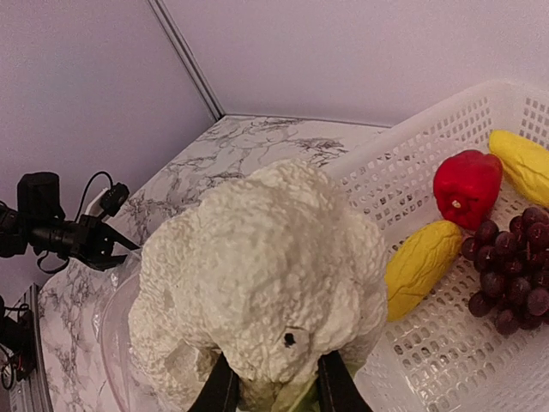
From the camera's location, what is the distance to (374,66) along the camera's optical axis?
414 mm

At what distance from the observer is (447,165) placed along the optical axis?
0.828ft

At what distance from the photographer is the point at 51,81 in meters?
0.545

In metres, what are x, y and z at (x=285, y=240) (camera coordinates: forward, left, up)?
(0.075, -0.005, -0.009)

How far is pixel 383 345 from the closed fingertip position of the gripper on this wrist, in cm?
18.4

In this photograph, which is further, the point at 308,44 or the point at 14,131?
the point at 14,131

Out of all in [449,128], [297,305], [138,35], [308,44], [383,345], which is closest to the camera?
[297,305]

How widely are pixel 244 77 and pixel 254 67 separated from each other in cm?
5.8

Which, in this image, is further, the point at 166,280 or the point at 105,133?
the point at 105,133

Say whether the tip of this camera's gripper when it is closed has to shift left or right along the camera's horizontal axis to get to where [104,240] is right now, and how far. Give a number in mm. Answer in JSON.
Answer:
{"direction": "left", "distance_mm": 250}

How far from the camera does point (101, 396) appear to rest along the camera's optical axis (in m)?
0.293

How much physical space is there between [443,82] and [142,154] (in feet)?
2.351

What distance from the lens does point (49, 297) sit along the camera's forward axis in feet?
1.715

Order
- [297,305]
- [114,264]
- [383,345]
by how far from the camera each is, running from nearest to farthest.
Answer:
[297,305], [383,345], [114,264]

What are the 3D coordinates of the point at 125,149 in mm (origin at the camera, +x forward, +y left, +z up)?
(717, 377, 143)

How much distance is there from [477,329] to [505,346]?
32 millimetres

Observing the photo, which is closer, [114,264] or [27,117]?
[114,264]

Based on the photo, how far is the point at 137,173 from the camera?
2.463ft

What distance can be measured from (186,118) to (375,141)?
0.672 m

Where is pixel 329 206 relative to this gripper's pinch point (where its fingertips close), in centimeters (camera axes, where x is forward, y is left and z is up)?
(0.0, -1.9, 5.1)

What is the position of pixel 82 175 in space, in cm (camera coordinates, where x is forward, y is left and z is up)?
(65.3, 47.2, 7.2)

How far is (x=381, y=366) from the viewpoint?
21.7 cm

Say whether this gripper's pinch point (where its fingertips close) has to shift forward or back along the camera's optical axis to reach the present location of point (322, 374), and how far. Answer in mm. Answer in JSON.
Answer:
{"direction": "back", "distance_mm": 26}

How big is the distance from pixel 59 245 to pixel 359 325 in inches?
18.09

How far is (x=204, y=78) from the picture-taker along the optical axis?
79.0 centimetres

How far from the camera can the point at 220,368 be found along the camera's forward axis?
0.071 metres

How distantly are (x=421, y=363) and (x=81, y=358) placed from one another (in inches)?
18.20
